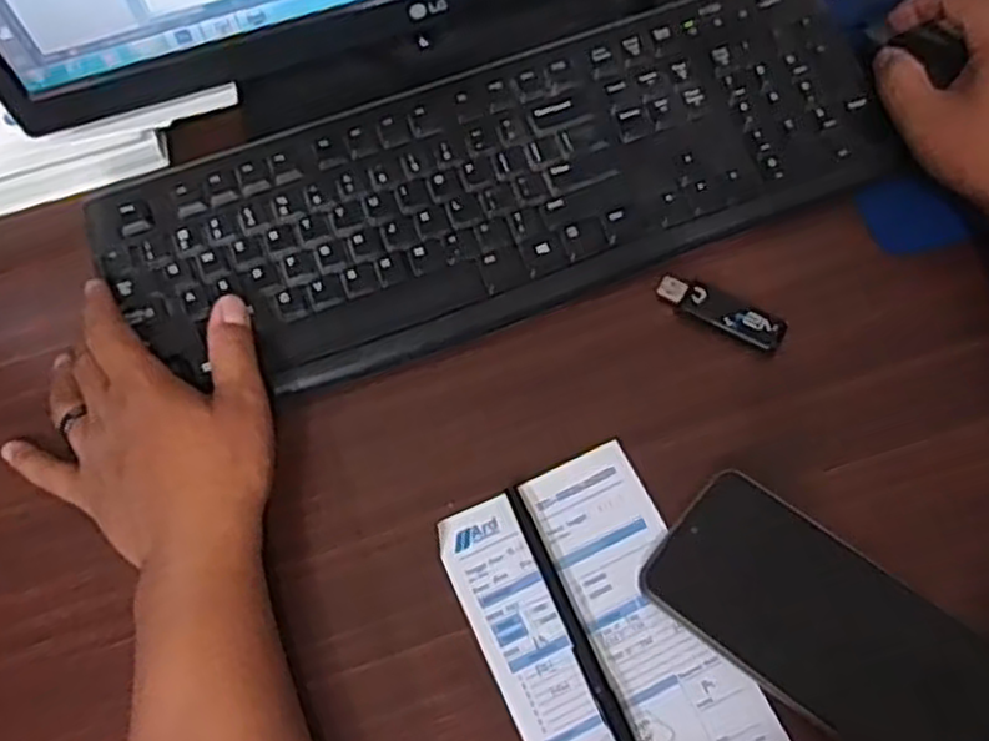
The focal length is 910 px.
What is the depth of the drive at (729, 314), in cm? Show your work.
Opposite edges: (658, 282), (783, 341)
Physical size ≈ 7.3 cm
Size in pixels = sqrt((783 - 658)^2 + (341 - 282)^2) = 138 px
Depth = focal length * physical size / size in pixels = 910 * 7.3 / 138 = 48.1 cm
